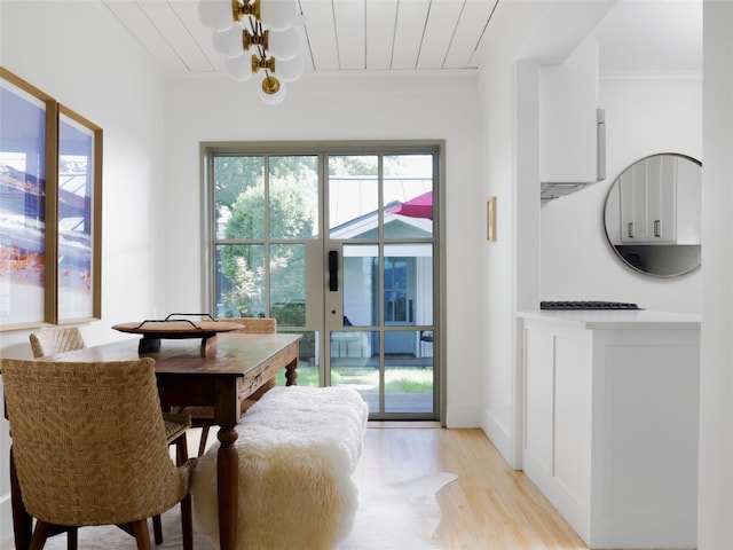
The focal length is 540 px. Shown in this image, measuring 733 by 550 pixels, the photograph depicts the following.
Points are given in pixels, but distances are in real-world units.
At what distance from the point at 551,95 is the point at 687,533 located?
7.47 feet

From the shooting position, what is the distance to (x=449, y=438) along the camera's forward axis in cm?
382

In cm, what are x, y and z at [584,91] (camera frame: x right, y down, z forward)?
(126, -106, 312)

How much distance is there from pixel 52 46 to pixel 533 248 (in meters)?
2.69

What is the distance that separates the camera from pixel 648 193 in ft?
12.6

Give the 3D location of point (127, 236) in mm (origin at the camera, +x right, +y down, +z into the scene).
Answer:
(-1536, -247, 3482)

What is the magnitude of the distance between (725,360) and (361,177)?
11.3 feet

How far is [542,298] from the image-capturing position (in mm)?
3859

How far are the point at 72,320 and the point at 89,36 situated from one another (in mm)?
1572

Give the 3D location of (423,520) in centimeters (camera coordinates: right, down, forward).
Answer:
(25, 109, 240)

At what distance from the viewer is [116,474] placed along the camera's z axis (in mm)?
1548

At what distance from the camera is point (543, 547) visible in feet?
7.05

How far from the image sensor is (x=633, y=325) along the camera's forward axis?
6.84 feet

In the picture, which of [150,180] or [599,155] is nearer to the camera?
[599,155]

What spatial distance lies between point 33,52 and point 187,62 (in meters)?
1.58

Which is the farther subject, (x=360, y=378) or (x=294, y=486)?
(x=360, y=378)

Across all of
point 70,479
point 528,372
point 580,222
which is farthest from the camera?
point 580,222

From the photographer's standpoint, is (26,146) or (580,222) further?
(580,222)

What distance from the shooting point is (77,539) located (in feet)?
6.57

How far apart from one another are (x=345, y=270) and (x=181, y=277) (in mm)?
1256

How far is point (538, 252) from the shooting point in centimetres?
313

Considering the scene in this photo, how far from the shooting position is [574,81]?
3121mm

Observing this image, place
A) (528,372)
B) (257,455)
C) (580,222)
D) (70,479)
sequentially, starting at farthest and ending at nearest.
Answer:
(580,222) → (528,372) → (257,455) → (70,479)
